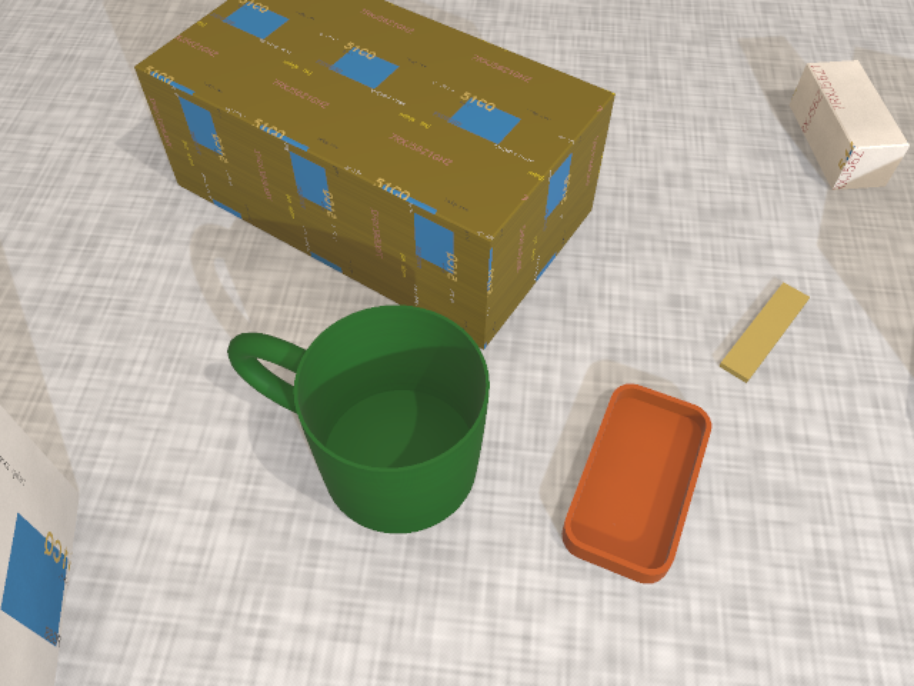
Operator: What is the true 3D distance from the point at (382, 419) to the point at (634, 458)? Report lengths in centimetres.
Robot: 11 centimeters
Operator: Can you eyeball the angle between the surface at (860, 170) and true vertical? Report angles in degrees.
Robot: 0 deg
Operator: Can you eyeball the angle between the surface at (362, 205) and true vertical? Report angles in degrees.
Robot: 0 deg
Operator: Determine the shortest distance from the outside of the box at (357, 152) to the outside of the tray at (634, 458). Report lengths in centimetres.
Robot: 6 centimeters
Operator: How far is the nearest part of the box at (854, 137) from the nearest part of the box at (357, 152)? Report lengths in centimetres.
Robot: 13 centimeters
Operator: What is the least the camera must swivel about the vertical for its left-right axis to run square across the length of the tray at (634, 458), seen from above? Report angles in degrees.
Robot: 23 deg
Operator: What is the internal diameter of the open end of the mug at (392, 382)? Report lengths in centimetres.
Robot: 7 centimeters
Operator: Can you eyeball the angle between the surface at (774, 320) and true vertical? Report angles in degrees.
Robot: 90 deg
